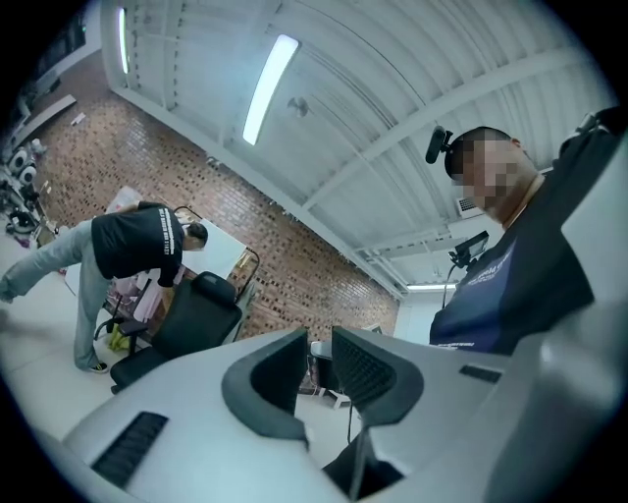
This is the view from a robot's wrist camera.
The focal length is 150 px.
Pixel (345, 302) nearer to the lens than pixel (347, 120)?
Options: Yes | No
No
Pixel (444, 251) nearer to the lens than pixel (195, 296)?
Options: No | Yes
No
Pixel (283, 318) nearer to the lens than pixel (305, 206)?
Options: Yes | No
Yes
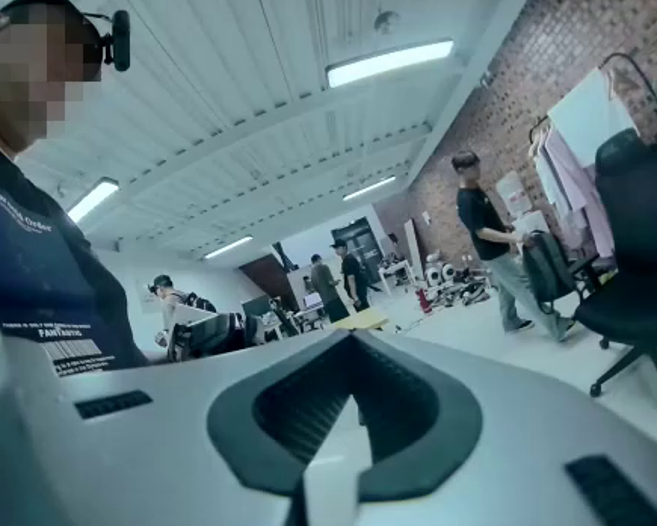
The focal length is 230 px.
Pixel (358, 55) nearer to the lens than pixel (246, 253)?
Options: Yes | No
Yes
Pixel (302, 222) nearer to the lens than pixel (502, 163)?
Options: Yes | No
No
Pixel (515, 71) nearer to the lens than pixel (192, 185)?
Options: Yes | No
Yes
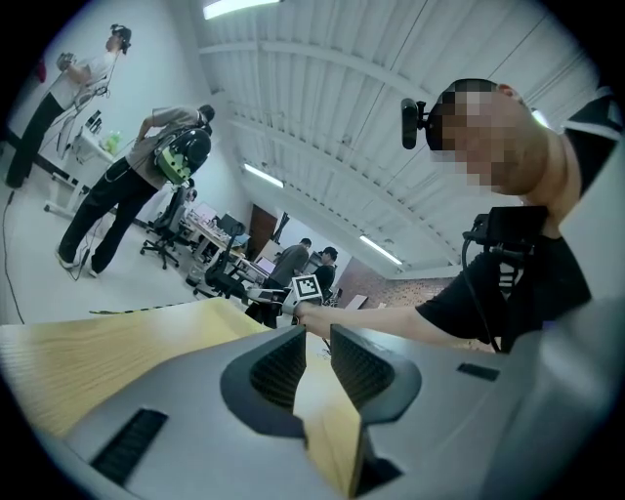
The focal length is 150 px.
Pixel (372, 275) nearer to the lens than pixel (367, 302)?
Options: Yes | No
No
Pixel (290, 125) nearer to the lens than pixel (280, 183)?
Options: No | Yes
Yes
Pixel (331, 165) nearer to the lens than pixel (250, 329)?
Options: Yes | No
No
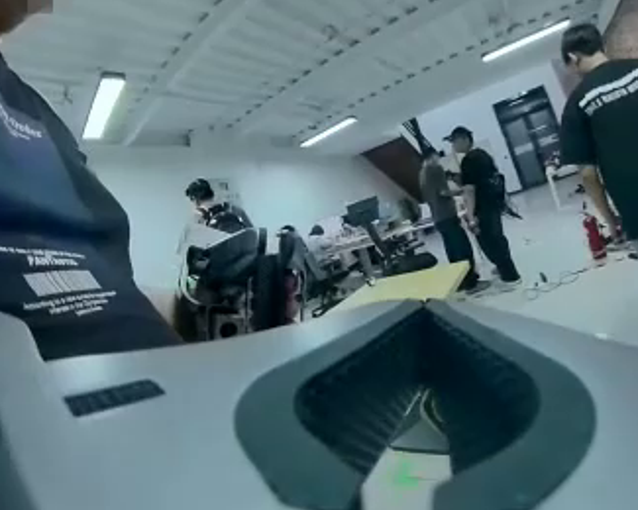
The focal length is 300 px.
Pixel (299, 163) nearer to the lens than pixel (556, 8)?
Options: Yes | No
No
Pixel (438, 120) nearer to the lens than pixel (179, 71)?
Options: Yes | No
No
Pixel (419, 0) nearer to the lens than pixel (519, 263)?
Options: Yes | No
Yes
